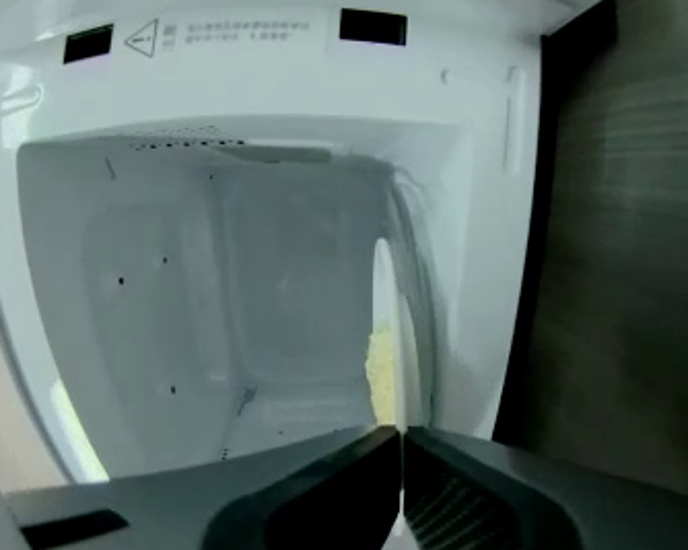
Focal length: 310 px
point (207, 382) depth from viewpoint (centimetres): 32.9
camera proximity point (246, 293) vs point (132, 334): point (132, 334)
point (279, 132) range from camera (centimetres): 12.2
viewer distance to point (145, 268) (centimetres): 25.5
point (610, 211) depth estimate (centimetres): 8.5
point (540, 219) camera range (centimetres): 12.6
point (246, 293)–point (540, 219) distance (centimetres): 31.6
